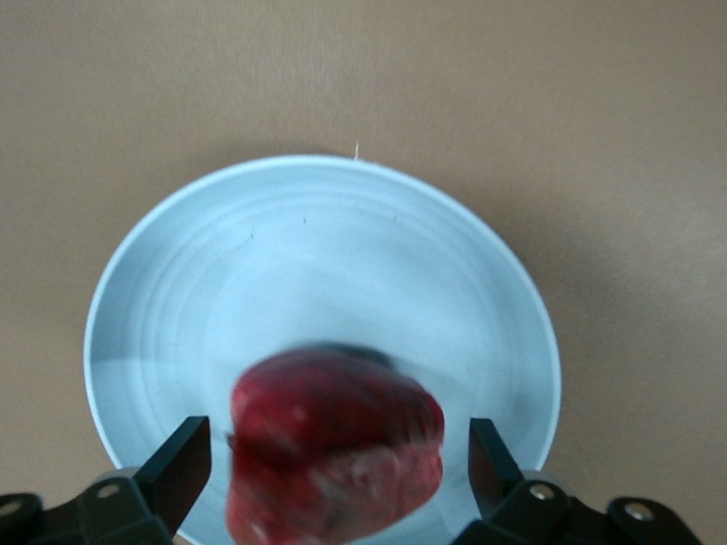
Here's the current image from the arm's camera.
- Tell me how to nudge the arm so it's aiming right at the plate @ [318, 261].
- 1.0 centimetres left and 6.7 centimetres up, roughly.
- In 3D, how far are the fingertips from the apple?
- Approximately 2.8 centimetres.
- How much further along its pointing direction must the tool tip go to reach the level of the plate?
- Around 2.9 centimetres to go.
